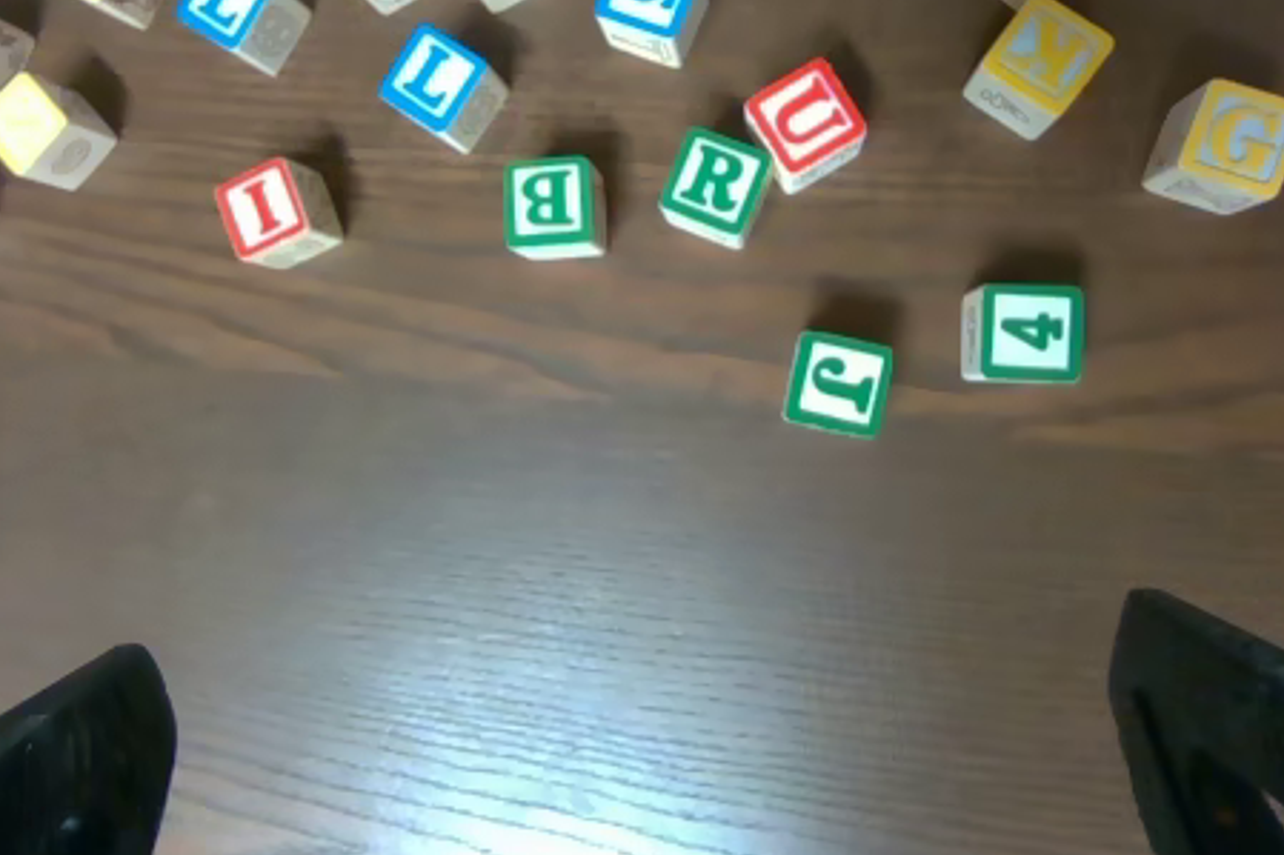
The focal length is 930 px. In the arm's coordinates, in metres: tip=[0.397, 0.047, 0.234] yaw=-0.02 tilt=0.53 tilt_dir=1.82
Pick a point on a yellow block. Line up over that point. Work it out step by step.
Yellow block: pixel (1053, 47)
Where the gripper would land: (717, 508)
Offset right in the image ≈ 0.109 m
Offset up in the image ≈ 0.148 m
Image right, in the arm's axes = (cos(yaw), sin(yaw)) = (cos(-0.02), sin(-0.02)) = (1.000, -0.020)
Image up, in the arm's axes = (-sin(yaw), cos(yaw)) = (0.020, 1.000)
Move = offset right × image right + offset up × image up = 0.109 × (1.000, -0.020) + 0.148 × (0.020, 1.000) = (0.112, 0.146) m
New position = tip + move = (0.397, 0.047) + (0.112, 0.146) = (0.509, 0.193) m
Distance to move = √(0.112² + 0.146²) = 0.184 m
Lined up before moving (within 0.02 m)? 0.184 ≥ 0.02, so no
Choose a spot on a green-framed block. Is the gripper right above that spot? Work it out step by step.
Green-framed block: pixel (842, 370)
Where the gripper would land: (717, 508)
Offset right in the image ≈ 0.042 m
Offset up in the image ≈ 0.048 m
Image right, in the arm's axes = (cos(yaw), sin(yaw)) = (cos(-0.02), sin(-0.02)) = (1.000, -0.020)
Image up, in the arm's axes = (-sin(yaw), cos(yaw)) = (0.020, 1.000)
Move = offset right × image right + offset up × image up = 0.042 × (1.000, -0.020) + 0.048 × (0.020, 1.000) = (0.043, 0.047) m
New position = tip + move = (0.397, 0.047) + (0.043, 0.047) = (0.440, 0.094) m
Distance to move = √(0.043² + 0.047²) = 0.064 m
Lined up (within 0.02 m)? 0.064 ≥ 0.02, so no
